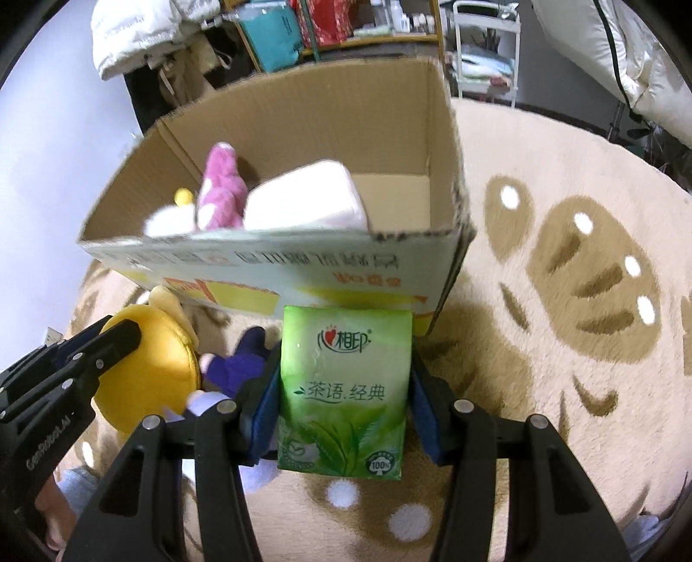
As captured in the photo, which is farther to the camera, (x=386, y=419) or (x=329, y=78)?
(x=329, y=78)

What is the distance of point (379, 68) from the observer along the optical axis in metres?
0.13

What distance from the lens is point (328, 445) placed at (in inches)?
3.68

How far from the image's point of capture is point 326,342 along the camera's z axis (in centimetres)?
10.1

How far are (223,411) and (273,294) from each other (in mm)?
65

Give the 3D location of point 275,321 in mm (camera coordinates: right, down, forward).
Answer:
(-50, 25, 187)

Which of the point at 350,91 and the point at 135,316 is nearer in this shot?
the point at 135,316

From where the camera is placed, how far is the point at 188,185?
0.766 feet

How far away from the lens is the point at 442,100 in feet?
0.33

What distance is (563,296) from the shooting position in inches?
5.73

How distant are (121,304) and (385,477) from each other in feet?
1.06

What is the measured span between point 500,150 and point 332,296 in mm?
246

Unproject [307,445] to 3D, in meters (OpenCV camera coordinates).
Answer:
(-0.015, 0.064, 0.094)

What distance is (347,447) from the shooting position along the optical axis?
0.09 metres

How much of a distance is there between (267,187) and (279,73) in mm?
88

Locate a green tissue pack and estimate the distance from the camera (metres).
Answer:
(344, 389), 0.097 metres

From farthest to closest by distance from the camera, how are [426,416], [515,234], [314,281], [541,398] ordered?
[515,234]
[541,398]
[314,281]
[426,416]

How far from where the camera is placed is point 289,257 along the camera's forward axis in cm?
8.5
